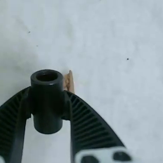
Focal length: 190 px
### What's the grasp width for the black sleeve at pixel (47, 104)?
2.4 cm

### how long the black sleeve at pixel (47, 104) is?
4.1 cm

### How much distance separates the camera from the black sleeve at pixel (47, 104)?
11.5 cm

